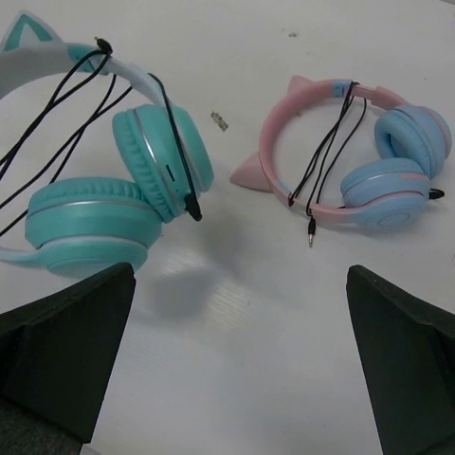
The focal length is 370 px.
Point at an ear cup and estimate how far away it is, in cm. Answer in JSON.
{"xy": [413, 133], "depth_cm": 37.7}
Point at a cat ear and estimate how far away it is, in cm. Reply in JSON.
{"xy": [28, 30], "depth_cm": 29.6}
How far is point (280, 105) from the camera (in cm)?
44.4
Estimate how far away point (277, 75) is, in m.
0.490
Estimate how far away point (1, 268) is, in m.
0.419
